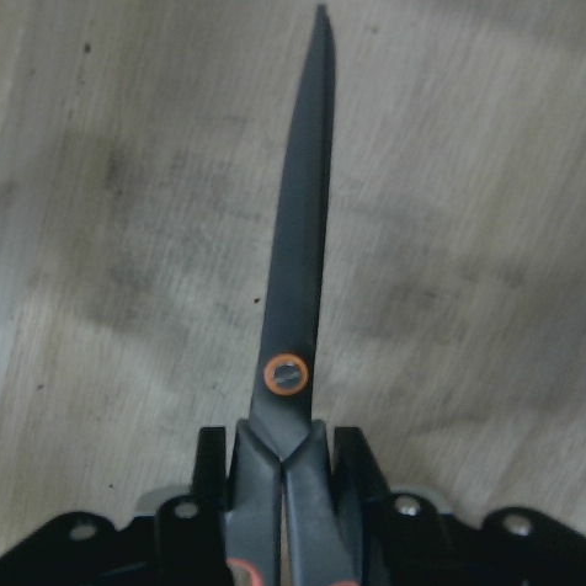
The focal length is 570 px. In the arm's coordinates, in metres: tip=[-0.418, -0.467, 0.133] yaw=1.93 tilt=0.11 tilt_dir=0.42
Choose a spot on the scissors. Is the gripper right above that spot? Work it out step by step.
Scissors: at (297, 283)
Spot straight below the gripper: (279, 501)
Offset right in the image ≈ 0.003 m
Offset up in the image ≈ 0.065 m
Image right, in the arm's axes = (cos(yaw), sin(yaw)) = (cos(1.93), sin(1.93)) = (-0.352, 0.936)
Image up, in the arm's axes = (-sin(yaw), cos(yaw)) = (-0.936, -0.352)
Move = offset right × image right + offset up × image up = 0.003 × (-0.352, 0.936) + 0.065 × (-0.936, -0.352) = (-0.062, -0.020) m
Goal = tip + move = (-0.418, -0.467) + (-0.062, -0.020) = (-0.480, -0.487) m
Length of the move = √((-0.062)² + (-0.020)²) = 0.065 m
Lined up (within 0.02 m)? 0.065 ≥ 0.02, so no
